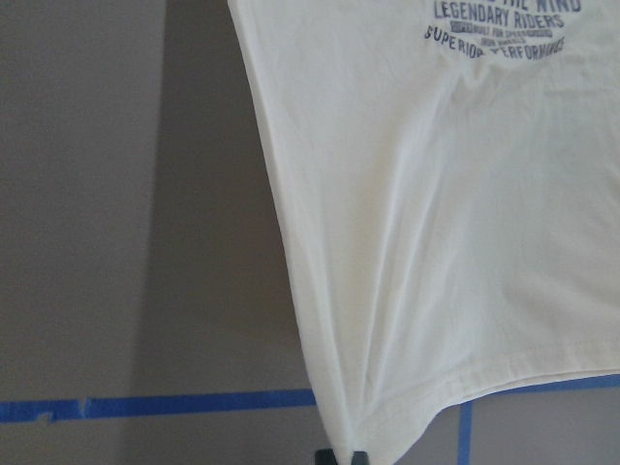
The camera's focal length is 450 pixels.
<question>i need the depth for the spot at <64, 293></question>
<answer>About 23.4cm.</answer>
<question>Please tell me the depth of the spot at <39, 242> as seen from the camera.</question>
<answer>The spot at <39, 242> sits about 23.0cm away.</answer>
<question>Can you tell if the spot at <521, 386> is closer to the camera than the spot at <12, 18>? Reply YES or NO.</question>
<answer>NO</answer>
<question>Straight-line distance, the spot at <521, 386> to the spot at <187, 275>?</question>
<answer>About 23.6cm, straight-line.</answer>
<question>the camera and the spot at <187, 275> more than 13cm apart? Reply YES or NO.</question>
<answer>YES</answer>
<question>What's the length of the vector from the spot at <64, 293> to the spot at <214, 130>?</question>
<answer>roughly 11.9cm</answer>
